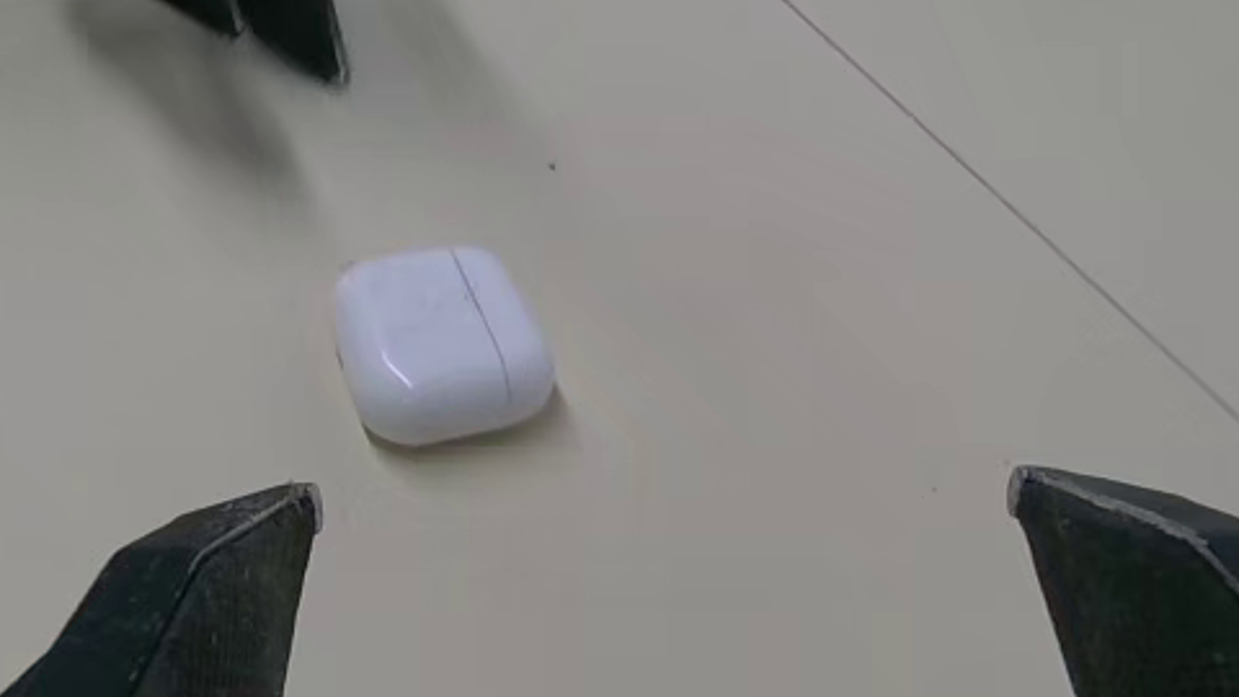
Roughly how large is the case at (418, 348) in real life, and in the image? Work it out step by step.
Physical span ≈ 4.5 cm
Edges: (341, 368), (534, 320)
Span in the image = √((534 - 341)² + (368 - 320)²) = 199 px
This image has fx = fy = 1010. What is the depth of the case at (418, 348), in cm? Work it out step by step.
Distance from the camera = focal length · physical span / span in the image = 1010 · 4.5 / 199 = 22.8 cm
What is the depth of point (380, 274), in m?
0.235
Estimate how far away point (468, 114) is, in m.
0.331
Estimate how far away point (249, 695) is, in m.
0.080
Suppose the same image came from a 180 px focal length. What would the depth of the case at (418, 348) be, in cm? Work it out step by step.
Distance from the camera = focal length · physical span / span in the image = 180 · 4.5 / 199 = 4.1 cm
